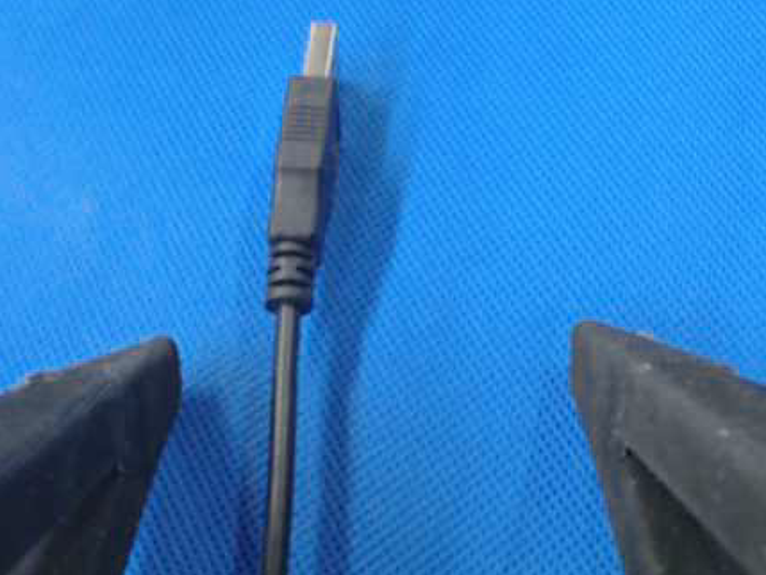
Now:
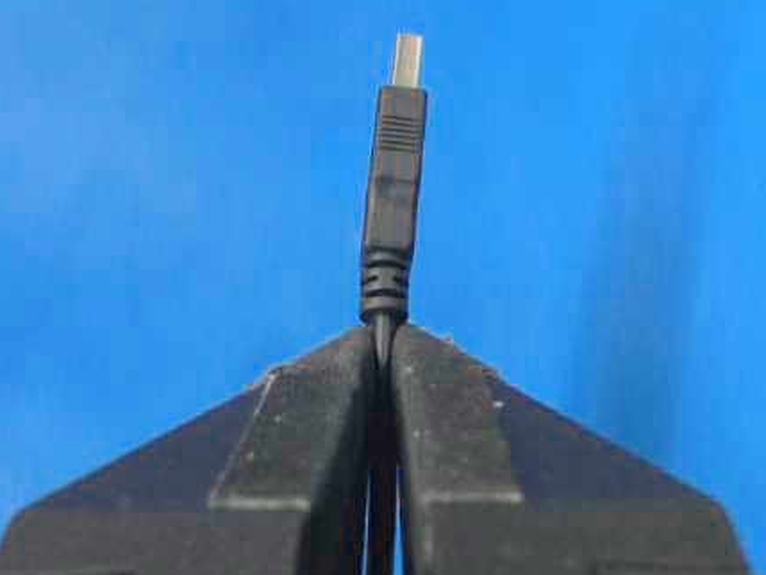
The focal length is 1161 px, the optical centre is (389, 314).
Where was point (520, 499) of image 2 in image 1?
on the gripper
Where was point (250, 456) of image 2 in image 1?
on the gripper
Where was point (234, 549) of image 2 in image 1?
on the gripper
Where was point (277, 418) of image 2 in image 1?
on the gripper
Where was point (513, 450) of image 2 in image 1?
on the gripper
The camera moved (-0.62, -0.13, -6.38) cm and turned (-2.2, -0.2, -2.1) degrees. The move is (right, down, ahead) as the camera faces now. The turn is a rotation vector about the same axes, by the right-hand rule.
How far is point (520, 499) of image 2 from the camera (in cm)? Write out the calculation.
In image 1: it moves with the camera, so can't triangulate
Estimated depth ≈ 8.3 cm
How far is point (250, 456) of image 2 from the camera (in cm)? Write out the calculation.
In image 1: it moves with the camera, so can't triangulate
Estimated depth ≈ 9.7 cm
